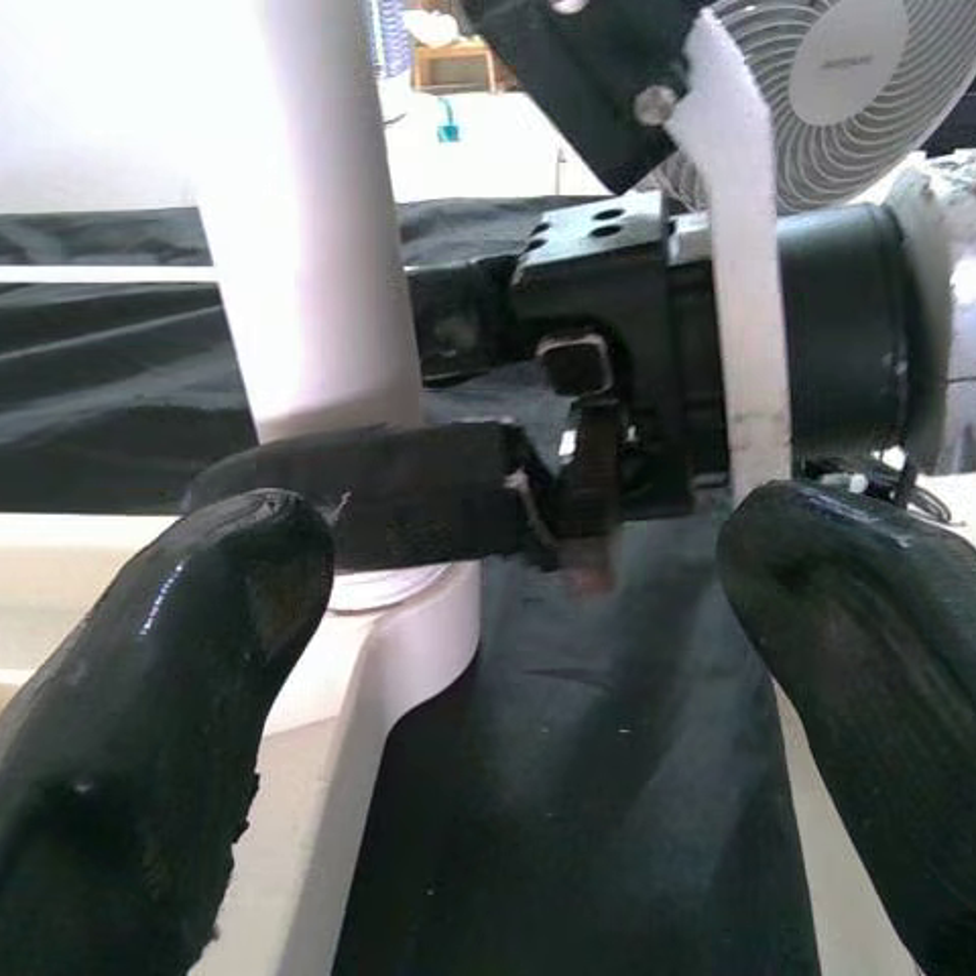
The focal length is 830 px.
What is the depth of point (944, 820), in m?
0.063
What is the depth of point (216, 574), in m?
0.075
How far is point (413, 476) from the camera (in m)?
0.142
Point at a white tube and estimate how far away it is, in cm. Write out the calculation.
Pixel: (295, 194)
Endpoints: (207, 230), (392, 201)
Size in pixels = √((392 − 207)² + (230 − 201)²) = 187 px
Actual size ≈ 3.6 cm
Distance = focal length × actual size ÷ size in pixels = 830 × 3.6 ÷ 187 = 16.0 cm
